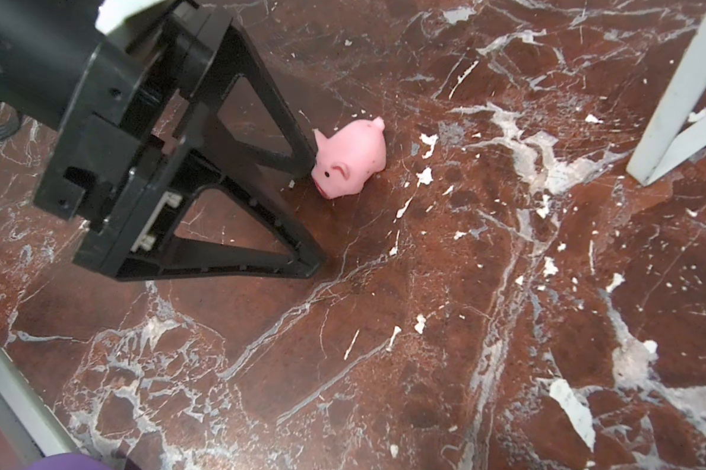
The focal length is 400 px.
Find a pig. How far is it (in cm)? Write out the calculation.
Pixel: (351, 159)
Edges: (315, 162), (386, 155)
Span in the image = √((386 − 315)² + (162 − 155)²) = 71 px
Actual span ≈ 4.1 cm
Depth = focal length × actual span ÷ span in the image = 400 × 4.1 ÷ 71 = 23.1 cm
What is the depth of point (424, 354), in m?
0.19
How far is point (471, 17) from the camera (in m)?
0.27
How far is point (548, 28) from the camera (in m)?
0.25
